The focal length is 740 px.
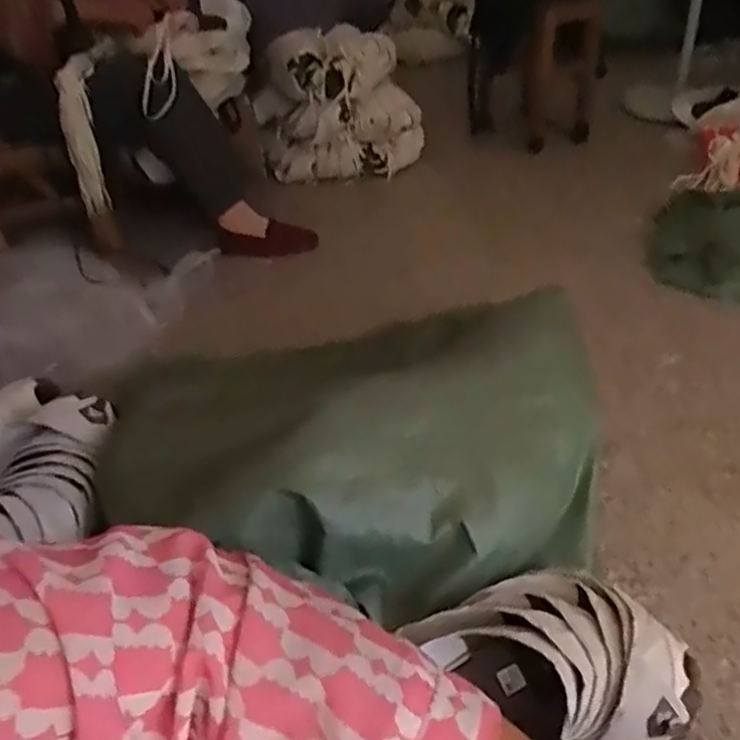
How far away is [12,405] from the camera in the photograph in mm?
1110

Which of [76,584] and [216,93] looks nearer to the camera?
[76,584]

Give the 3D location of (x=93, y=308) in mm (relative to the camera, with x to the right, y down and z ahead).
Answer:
(-453, -101, 1230)

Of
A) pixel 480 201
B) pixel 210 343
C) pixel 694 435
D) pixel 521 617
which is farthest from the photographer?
pixel 480 201

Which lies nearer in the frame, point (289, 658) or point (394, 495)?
point (289, 658)

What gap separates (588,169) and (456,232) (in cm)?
45.5

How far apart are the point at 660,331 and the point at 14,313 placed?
3.749 ft

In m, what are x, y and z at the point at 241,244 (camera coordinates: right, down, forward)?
(-0.254, -0.248, 1.486)

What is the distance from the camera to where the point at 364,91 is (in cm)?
174.7

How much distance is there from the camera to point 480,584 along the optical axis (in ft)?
2.871

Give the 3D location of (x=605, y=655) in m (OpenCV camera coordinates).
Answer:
(0.244, 0.295, 0.753)

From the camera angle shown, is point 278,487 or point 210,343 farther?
point 210,343

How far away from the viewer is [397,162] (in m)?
1.952

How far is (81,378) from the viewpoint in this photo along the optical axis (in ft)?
4.224

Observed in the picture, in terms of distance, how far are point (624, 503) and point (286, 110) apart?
3.863 feet

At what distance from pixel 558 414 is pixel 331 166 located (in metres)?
1.068

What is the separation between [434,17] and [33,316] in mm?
2047

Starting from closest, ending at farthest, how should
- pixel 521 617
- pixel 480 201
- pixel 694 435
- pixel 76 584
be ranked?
pixel 76 584 → pixel 521 617 → pixel 694 435 → pixel 480 201

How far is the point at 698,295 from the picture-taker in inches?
57.98

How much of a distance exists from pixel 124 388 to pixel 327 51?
3.056ft

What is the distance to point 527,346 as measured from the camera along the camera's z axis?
3.375ft

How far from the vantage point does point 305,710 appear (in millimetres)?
248

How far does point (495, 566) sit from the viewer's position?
877 mm
